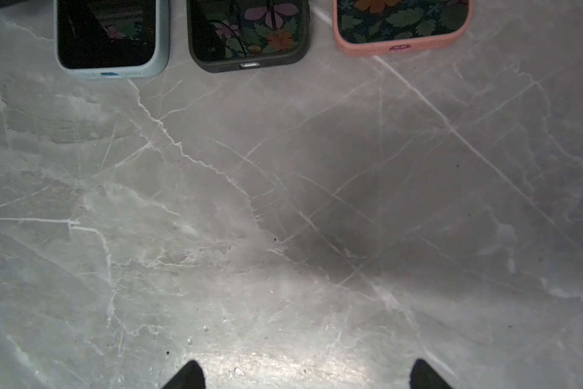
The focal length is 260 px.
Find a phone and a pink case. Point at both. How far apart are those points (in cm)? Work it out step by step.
Phone: pixel (243, 32), depth ≈ 15.6 cm
Pink case: pixel (433, 42), depth ≈ 14.4 cm
Difference across the image ≈ 10.8 cm
Depth difference = 15.6 - 14.4 = 1.2 cm
Total distance = √(difference across the image² + depth difference²) = √(10.8² + 1.2²) = 10.9 cm
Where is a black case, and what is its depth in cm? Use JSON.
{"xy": [277, 58], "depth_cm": 15.5}
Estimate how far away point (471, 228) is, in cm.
15.1
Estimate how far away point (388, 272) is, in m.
0.16
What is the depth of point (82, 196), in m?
0.18
